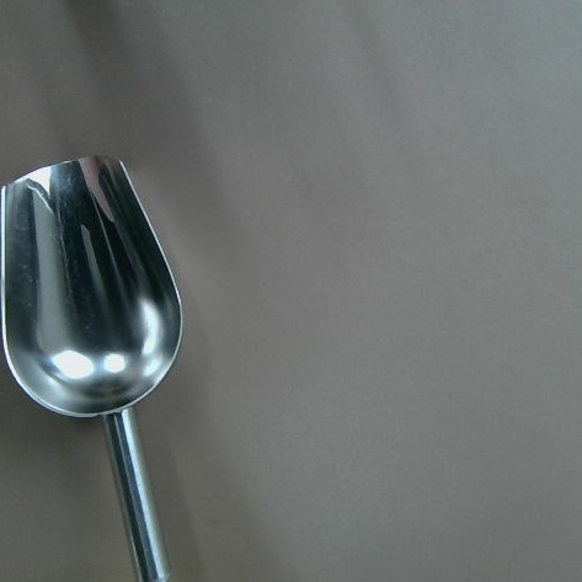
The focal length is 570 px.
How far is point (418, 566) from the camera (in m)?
0.36
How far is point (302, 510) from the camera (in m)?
0.36
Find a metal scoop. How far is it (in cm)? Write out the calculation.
Location: (86, 295)
Endpoints: (11, 372), (166, 372)
Size in the image = 166 - 11 = 155 px
True size ≈ 8.2 cm
Depth = focal length · true size / size in the image = 570 · 8.2 / 155 = 30.2 cm
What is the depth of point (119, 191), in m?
0.33
